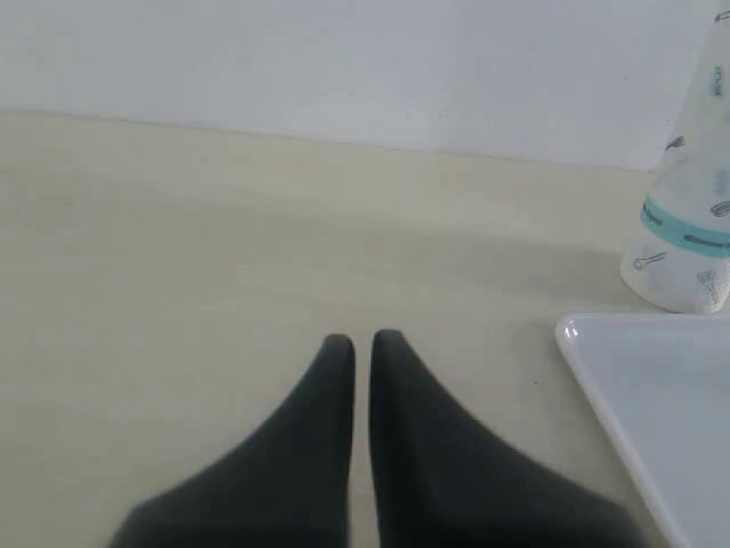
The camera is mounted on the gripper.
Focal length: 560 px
> Looking at this photo, what's the depth of point 112,246? (Unit: cm)
roughly 45.6 cm
> Point 560,106 further away than point 87,324? (yes/no)
yes
> I'm trying to tell which is farther from the camera, point 649,491 or point 625,48.
point 625,48
> Report the depth value at point 104,425. (Unit: cm)
roughly 31.0 cm
> Between point 250,379 and point 87,324, what's the distance? (Unit: cm)
roughly 12.1 cm
> distance camera point 250,379
(Unit: cm)
roughly 34.5 cm
> Next, the distance between point 625,48 and point 649,491. (Unit: cm)
roughly 48.3 cm
